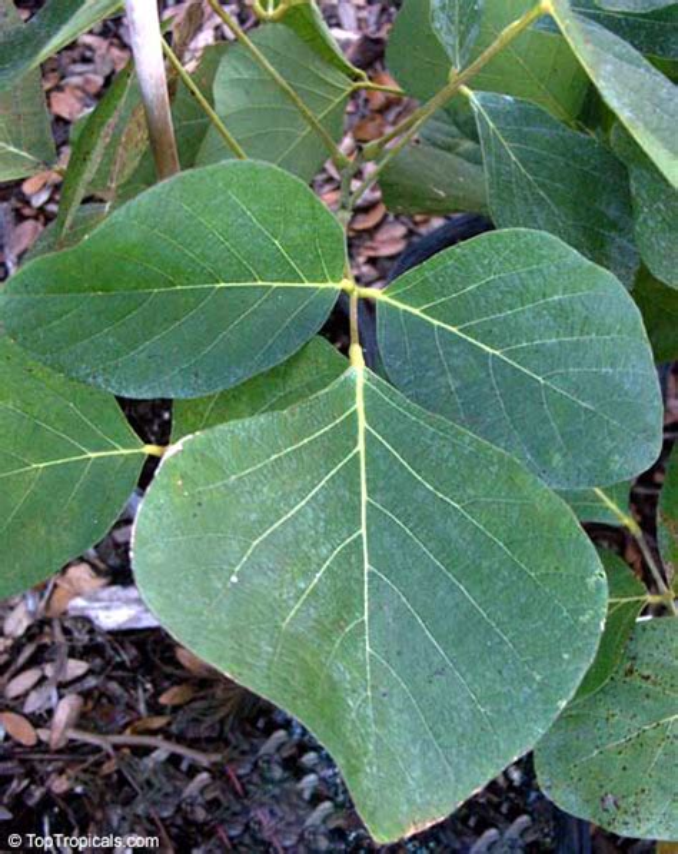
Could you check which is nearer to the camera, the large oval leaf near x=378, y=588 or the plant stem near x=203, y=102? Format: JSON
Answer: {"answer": "large oval leaf"}
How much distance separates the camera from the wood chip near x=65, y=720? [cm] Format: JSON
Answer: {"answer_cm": 84.2}
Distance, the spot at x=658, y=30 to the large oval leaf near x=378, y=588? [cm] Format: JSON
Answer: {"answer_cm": 24.2}
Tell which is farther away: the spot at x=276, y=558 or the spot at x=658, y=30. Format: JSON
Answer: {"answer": "spot at x=658, y=30"}
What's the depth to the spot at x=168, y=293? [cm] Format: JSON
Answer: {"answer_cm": 50.1}
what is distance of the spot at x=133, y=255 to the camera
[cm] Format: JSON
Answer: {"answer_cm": 48.8}
